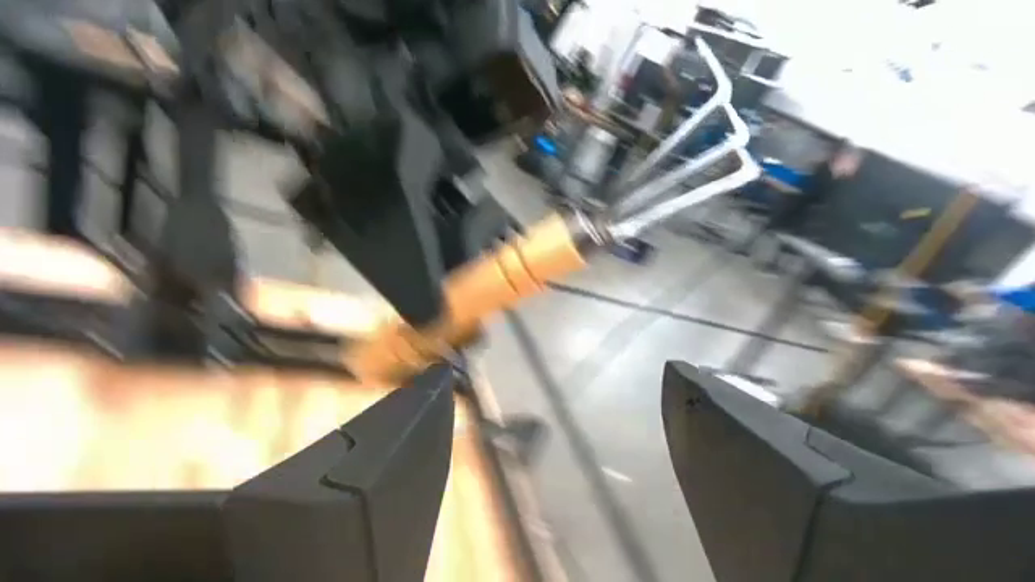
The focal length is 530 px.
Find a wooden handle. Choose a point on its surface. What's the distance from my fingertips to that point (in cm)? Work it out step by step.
Where the fingertips would meet: at (563, 383), depth ≈ 10.9 cm
Wooden handle: at (508, 275), depth ≈ 16.6 cm
Ahead = object depth − fingertip depth = 16.6 − 10.9 = 5.7 cm
Right of the fingertips ≈ -1.2 cm
Down from the fingertips ≈ -2.4 cm
Straight-line distance = √(ahead² + right² + down²) = √(5.7² + (-1.2)² + (-2.4)²) = 6.3 cm
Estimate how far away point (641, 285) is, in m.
4.200
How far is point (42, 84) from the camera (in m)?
0.815
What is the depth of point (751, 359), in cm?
324.8
